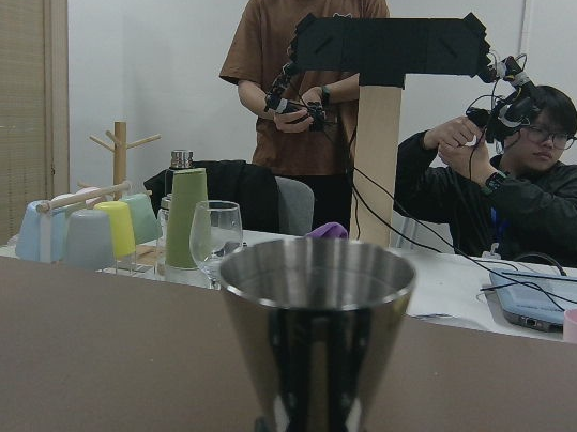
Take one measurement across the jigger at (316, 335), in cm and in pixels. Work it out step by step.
Physical size ≈ 7.2 cm
Edges: (238, 335), (396, 335)
Apparent size = 396 - 238 = 158 px
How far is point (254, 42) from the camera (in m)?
1.640
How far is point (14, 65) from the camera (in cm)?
173.0
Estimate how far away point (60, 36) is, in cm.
207.4
